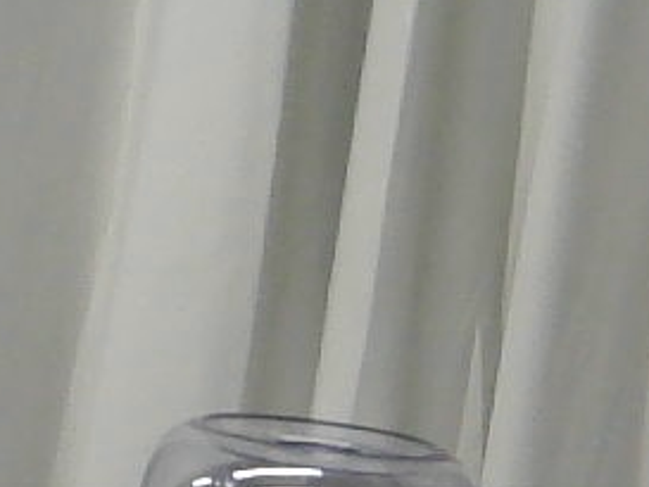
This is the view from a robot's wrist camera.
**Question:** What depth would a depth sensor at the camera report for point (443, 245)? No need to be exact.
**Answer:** 79 centimeters from the camera.

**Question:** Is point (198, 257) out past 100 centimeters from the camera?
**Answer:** Nope

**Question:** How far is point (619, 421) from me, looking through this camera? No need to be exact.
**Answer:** Somewhere near 79 centimeters.

